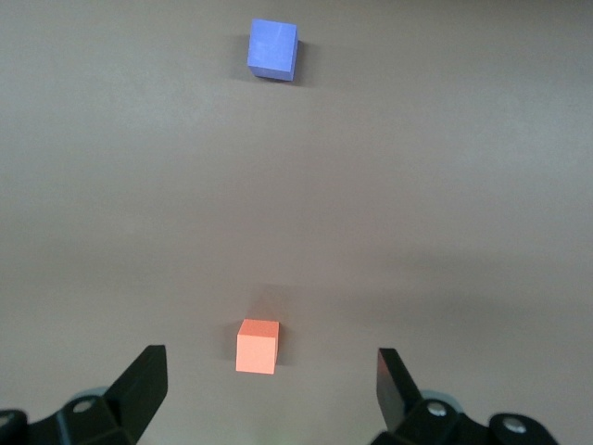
the depth at the orange block at (258,345)?
Answer: 0.561 m
depth of the purple block at (273,50)
Answer: 0.482 m
At what distance from the camera does the surface at (296,322) appear?
Answer: 0.614 m
Can you tell if the surface at (29,288) is more than 1 m away from the camera?
Answer: No
In this picture, how far from the camera is the surface at (376,412)?
Answer: 0.642 m
How far is the surface at (359,253) from me, looking through this camera?
Answer: 0.589 m
Tell me if the surface at (277,329) is nearer to the camera than 0.24 m.
Answer: No
Estimate the distance from the camera to the surface at (278,119).
Answer: 0.554 m
